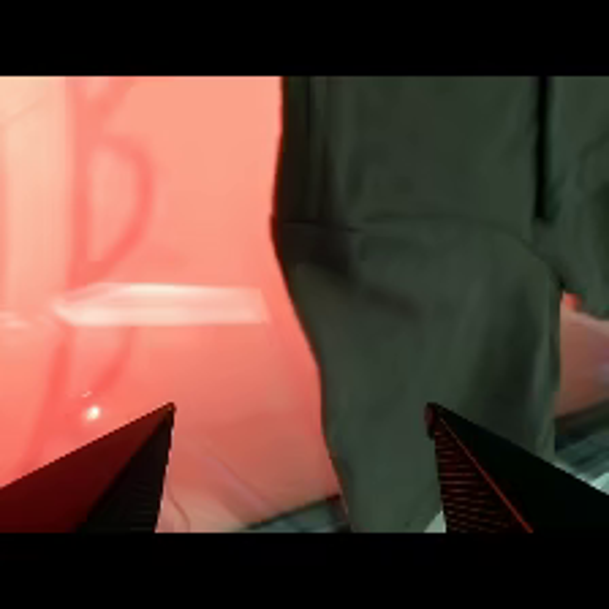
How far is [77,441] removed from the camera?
0.209 meters

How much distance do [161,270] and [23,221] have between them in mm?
46

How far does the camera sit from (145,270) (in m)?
0.200

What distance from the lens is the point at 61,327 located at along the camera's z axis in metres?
0.189

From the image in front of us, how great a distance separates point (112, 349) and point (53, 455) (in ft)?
0.127

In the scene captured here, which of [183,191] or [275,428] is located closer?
[183,191]

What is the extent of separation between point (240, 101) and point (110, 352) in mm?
87

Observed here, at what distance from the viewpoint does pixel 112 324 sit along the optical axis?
0.200 m

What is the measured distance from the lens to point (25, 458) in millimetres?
201

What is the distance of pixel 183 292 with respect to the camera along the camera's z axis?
8.41 inches

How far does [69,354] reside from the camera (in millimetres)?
195

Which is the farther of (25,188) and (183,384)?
(183,384)

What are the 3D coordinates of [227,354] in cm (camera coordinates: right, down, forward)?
(-2.1, 1.5, 23.9)

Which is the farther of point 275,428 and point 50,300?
point 275,428

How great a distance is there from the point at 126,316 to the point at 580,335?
363 mm

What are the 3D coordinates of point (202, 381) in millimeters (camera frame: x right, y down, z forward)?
(-29, 24, 236)

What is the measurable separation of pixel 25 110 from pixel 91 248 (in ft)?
0.136

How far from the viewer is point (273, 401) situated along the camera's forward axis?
0.881 feet

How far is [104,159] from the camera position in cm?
17.7

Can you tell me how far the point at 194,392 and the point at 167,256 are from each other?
0.056 m

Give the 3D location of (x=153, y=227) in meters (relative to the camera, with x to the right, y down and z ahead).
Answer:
(-0.039, -0.026, 0.196)
